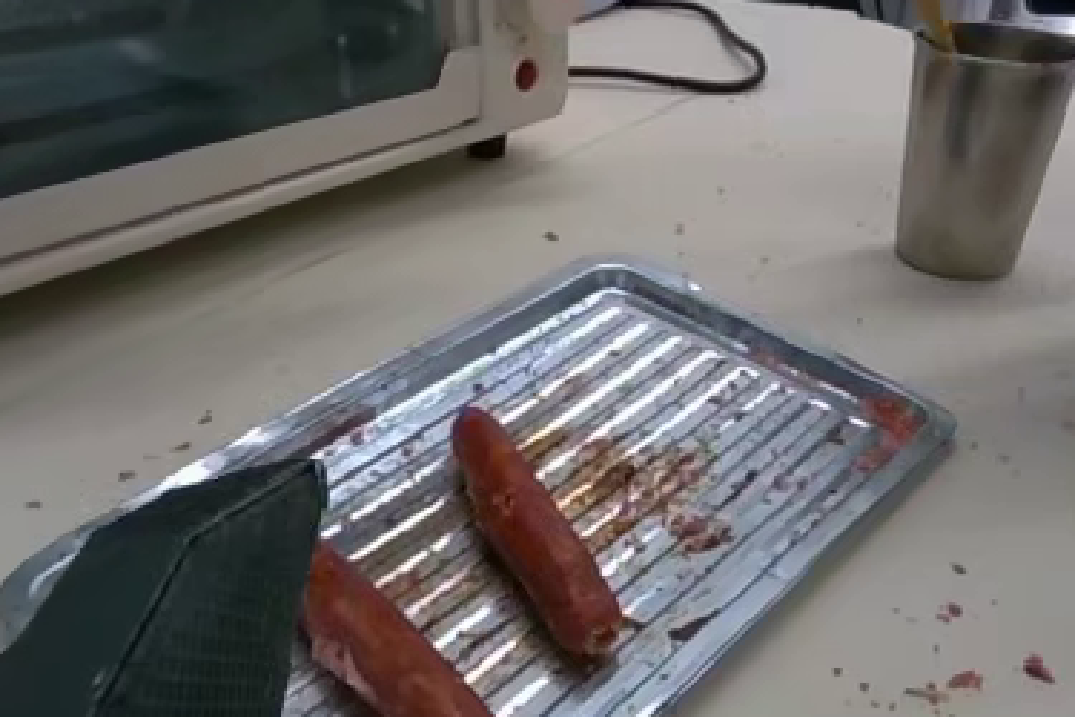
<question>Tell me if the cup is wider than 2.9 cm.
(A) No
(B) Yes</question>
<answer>(B) Yes</answer>
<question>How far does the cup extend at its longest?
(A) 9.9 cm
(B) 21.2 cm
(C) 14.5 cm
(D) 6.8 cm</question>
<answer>(A) 9.9 cm</answer>
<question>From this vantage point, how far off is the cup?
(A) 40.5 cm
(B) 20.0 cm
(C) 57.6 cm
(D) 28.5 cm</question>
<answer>(A) 40.5 cm</answer>
